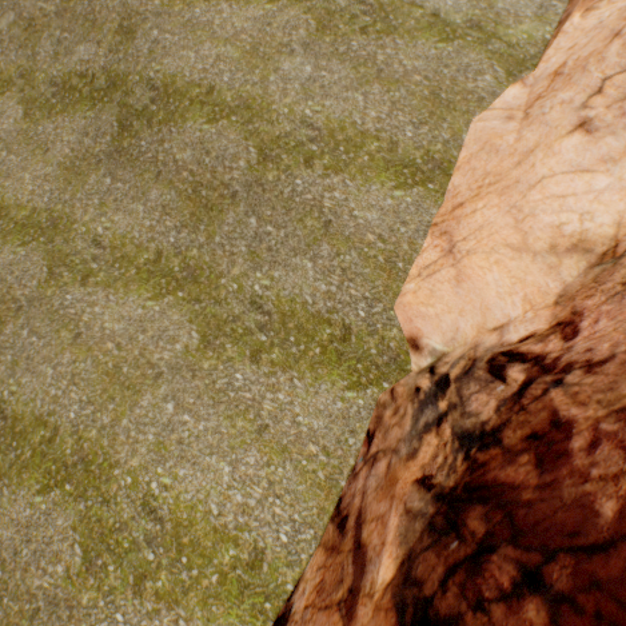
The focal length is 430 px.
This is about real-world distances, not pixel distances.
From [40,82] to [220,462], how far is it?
31.2ft

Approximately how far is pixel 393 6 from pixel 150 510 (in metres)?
9.21

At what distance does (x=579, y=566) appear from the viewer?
2503 millimetres

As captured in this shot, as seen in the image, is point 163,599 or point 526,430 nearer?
point 526,430

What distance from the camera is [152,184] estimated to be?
7.38 m

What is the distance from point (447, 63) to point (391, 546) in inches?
288

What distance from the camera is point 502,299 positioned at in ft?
18.4

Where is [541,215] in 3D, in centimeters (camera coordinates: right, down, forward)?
(290, -127, 548)

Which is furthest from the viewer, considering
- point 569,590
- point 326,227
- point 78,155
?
point 78,155

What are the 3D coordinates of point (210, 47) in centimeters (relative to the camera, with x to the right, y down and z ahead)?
(-199, -514, 774)

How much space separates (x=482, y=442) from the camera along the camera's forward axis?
14.3 feet

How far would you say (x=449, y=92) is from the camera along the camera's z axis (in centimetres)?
696

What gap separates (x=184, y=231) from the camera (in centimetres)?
699

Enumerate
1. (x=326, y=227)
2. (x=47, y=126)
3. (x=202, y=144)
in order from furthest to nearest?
(x=47, y=126)
(x=202, y=144)
(x=326, y=227)

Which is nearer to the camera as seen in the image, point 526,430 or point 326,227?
point 526,430

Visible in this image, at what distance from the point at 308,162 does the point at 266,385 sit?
356cm

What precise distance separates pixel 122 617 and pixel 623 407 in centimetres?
558

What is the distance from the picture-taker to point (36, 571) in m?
5.52

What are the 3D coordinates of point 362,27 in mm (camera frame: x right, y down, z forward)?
(907, -5322, 7525)

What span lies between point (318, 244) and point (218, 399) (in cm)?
269

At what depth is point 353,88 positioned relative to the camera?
7.11 meters

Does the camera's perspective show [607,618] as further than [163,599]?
No

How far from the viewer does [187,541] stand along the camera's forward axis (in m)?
5.34
